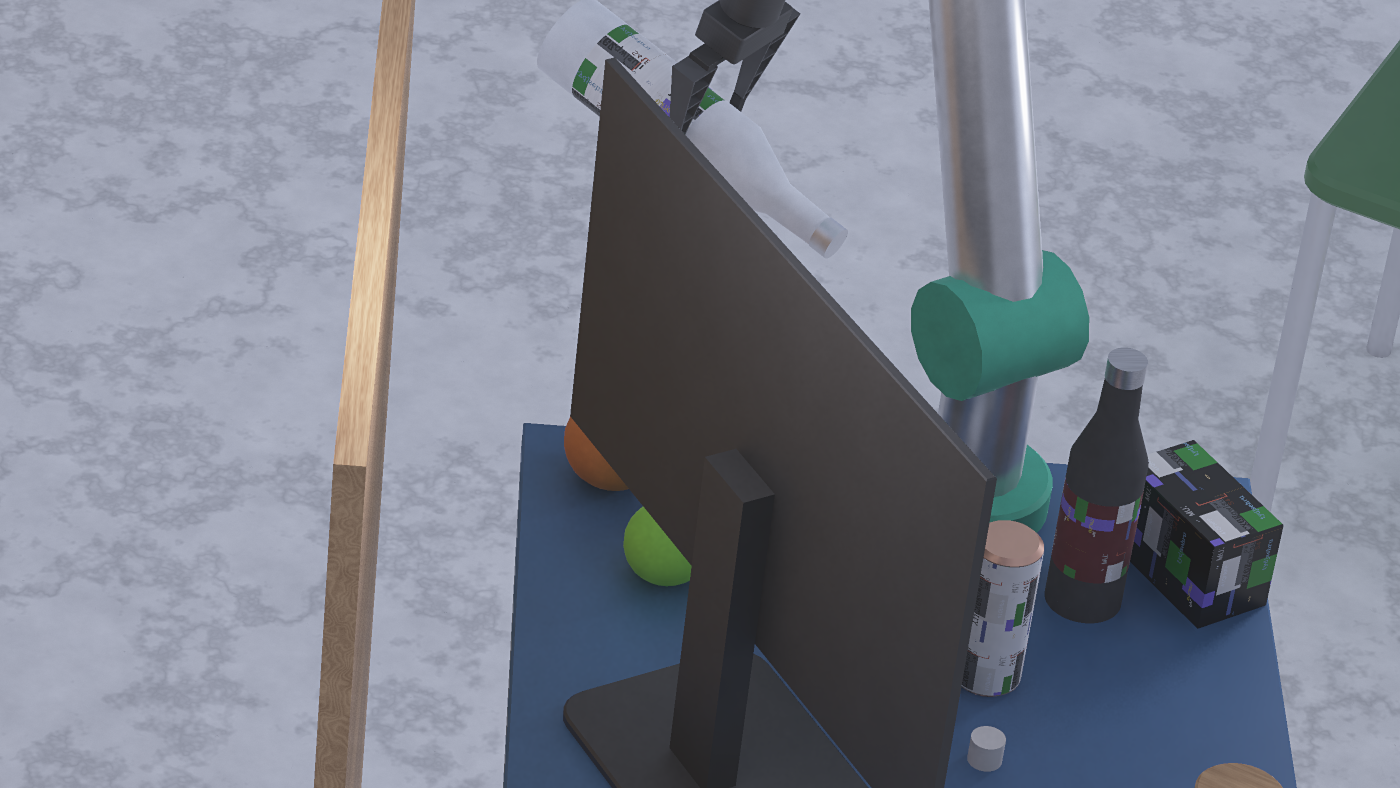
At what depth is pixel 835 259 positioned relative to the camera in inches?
204.79

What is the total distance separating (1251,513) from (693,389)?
1.706 feet

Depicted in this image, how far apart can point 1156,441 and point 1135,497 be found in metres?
1.532

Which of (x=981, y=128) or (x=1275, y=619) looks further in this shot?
(x=1275, y=619)

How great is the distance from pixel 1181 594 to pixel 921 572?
0.583m

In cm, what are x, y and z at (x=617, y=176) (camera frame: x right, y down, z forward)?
(-5.9, -15.5, 327.2)

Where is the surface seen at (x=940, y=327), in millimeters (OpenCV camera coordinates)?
(183, -51, 3501)

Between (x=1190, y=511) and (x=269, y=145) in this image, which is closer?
(x=1190, y=511)

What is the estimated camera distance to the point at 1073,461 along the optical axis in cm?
345.7

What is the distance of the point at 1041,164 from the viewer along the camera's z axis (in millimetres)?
5396

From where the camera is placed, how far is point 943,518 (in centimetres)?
296.0

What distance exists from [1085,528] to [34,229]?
194.7 cm

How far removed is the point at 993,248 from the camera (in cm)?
346.5

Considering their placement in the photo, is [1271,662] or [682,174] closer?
[682,174]

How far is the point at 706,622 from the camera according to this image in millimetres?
3246

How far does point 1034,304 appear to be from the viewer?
11.437 feet

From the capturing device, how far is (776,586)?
3.195 m
